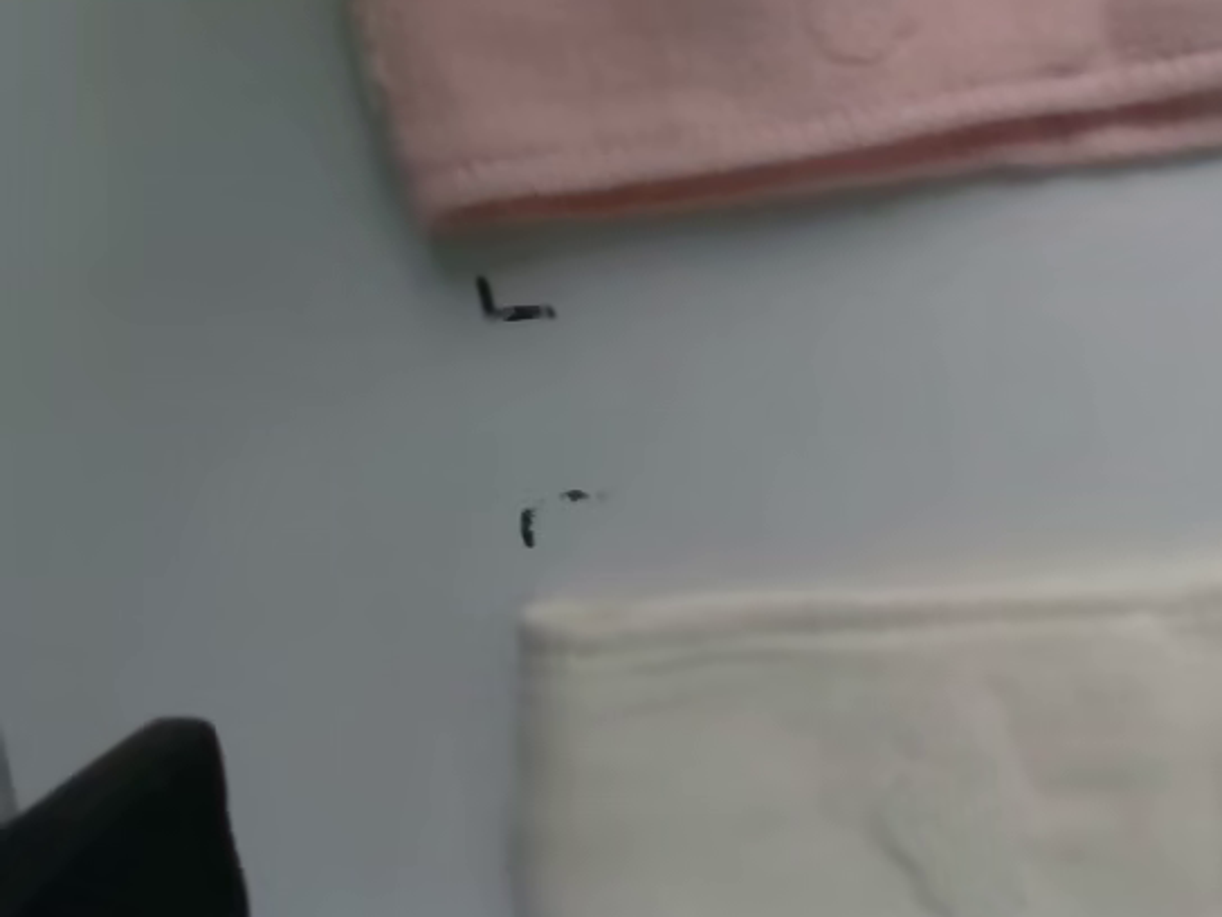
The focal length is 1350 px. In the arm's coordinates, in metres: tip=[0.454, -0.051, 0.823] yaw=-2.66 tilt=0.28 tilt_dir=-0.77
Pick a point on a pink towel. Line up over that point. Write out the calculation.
Pink towel: at (607, 37)
Where the gripper would land: (795, 524)
Gap right in the image: about -0.029 m
Gap up in the image: about 0.076 m
Image right, in the arm's axes = (cos(yaw), sin(yaw)) = (cos(-2.66), sin(-2.66)) = (-0.886, -0.463)
Image up, in the arm's axes = (-sin(yaw), cos(yaw)) = (0.463, -0.886)
Move = gap right * image right + gap up * image up = -0.029 * (-0.886, -0.463) + 0.076 * (0.463, -0.886) = (0.061, -0.054) m
New position = tip + move = (0.454, -0.051) + (0.061, -0.054) = (0.515, -0.105) m
Distance to move = sqrt(0.061^2 + (-0.054)^2) = 0.081 m
Lined up before the move (within 0.02 m)? 0.081 >= 0.02, so no
